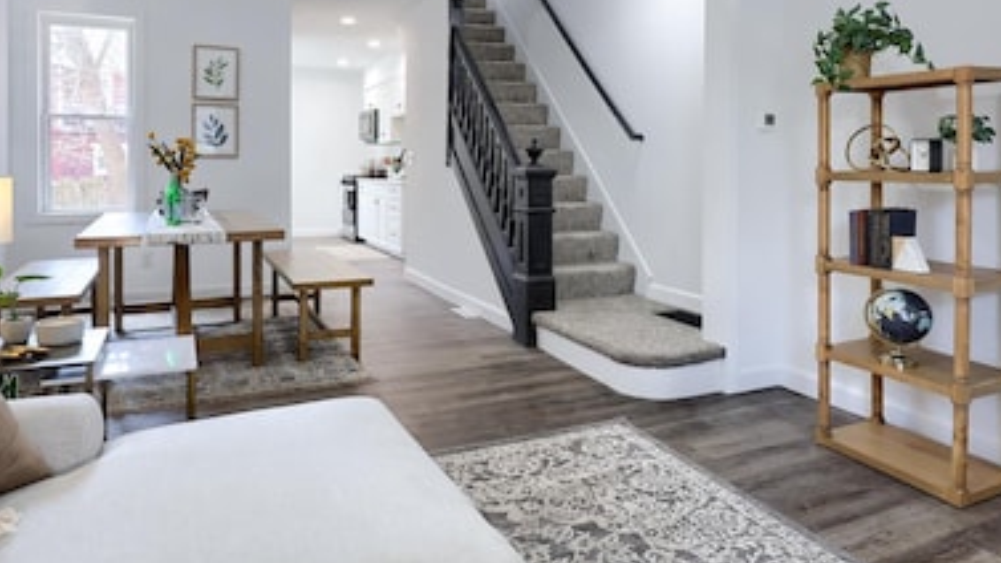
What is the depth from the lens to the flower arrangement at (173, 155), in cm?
407.4
